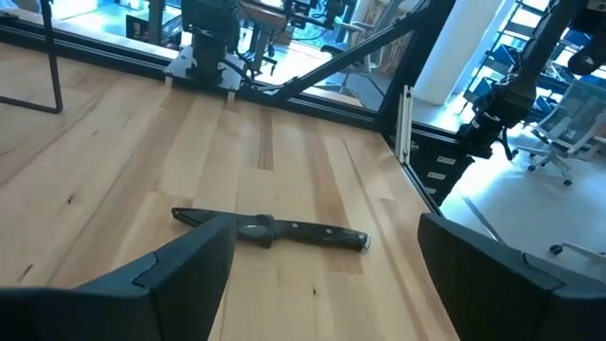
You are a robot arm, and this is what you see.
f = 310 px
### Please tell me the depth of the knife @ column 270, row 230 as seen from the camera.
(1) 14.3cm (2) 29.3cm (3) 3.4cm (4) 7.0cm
(2)

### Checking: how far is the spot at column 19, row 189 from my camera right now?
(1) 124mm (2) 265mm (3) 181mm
(2)

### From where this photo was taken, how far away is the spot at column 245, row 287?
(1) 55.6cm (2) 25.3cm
(2)

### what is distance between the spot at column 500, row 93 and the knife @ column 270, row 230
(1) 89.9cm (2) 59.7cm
(2)

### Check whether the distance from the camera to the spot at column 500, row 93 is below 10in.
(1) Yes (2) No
(2)

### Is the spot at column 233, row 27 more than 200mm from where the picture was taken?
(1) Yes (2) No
(1)

